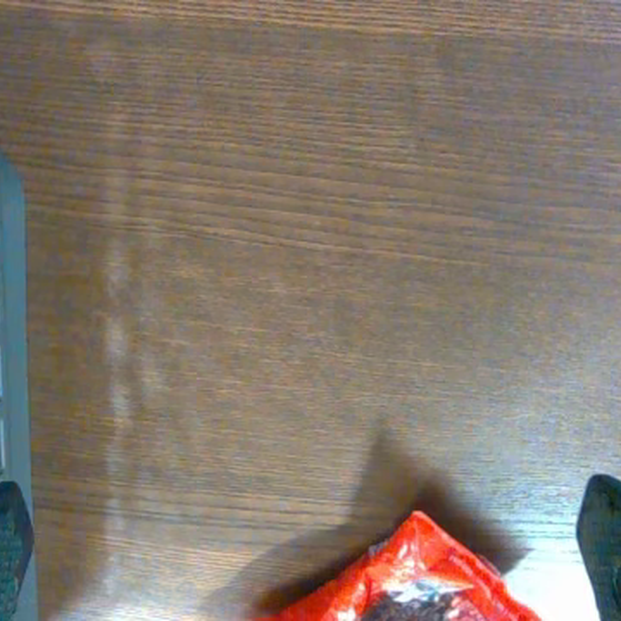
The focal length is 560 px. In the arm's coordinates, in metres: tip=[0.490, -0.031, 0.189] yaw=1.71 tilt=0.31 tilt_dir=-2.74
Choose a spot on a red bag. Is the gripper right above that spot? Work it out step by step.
Red bag: pixel (420, 578)
Going straight down, the gripper lands at: (339, 318)
Gap right in the image ≈ 0.043 m
Gap up in the image ≈ -0.125 m
Image right, in the arm's axes = (cos(yaw), sin(yaw)) = (cos(1.71), sin(1.71)) = (-0.139, 0.990)
Image up, in the arm's axes = (-sin(yaw), cos(yaw)) = (-0.990, -0.139)
Move = gap right × image right + gap up × image up = 0.043 × (-0.139, 0.990) + (-0.125) × (-0.990, -0.139) = (0.118, 0.060) m
Goal = tip + move = (0.490, -0.031) + (0.118, 0.060) = (0.608, 0.029) m
Distance to move = √(0.118² + 0.060²) = 0.132 m
Lined up (within 0.02 m)? 0.132 ≥ 0.02, so no
